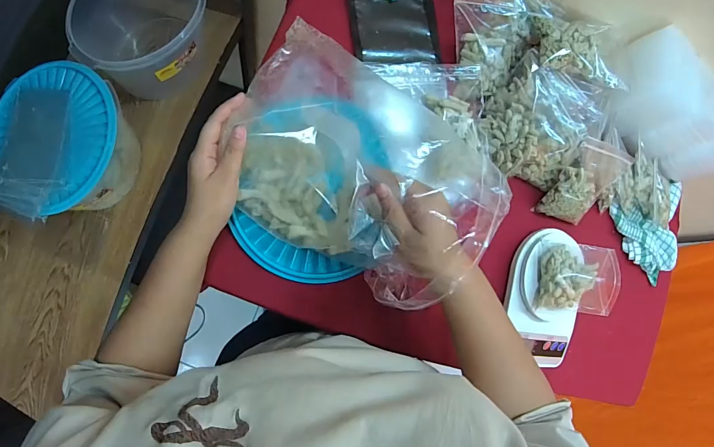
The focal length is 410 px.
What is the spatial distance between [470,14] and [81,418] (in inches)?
22.27

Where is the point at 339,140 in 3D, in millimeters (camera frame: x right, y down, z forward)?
(-17, -80, 395)

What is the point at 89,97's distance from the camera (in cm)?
42.6

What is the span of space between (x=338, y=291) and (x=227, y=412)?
24.8cm

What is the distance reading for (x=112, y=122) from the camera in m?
0.43

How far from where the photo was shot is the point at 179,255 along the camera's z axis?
0.36m

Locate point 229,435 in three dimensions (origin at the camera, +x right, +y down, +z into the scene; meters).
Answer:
(-0.069, 0.126, 0.208)

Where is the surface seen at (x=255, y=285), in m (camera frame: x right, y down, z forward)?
(-0.112, 0.071, 0.446)

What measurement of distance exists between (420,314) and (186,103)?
0.51 metres

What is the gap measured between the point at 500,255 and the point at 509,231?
0.117ft

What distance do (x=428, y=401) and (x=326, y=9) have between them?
0.45 metres

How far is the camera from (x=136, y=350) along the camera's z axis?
0.34 m

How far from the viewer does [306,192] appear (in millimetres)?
435

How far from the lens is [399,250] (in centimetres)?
37.3

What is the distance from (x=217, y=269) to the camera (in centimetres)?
43.6

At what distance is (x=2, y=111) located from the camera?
38.6 cm

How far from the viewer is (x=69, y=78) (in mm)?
420
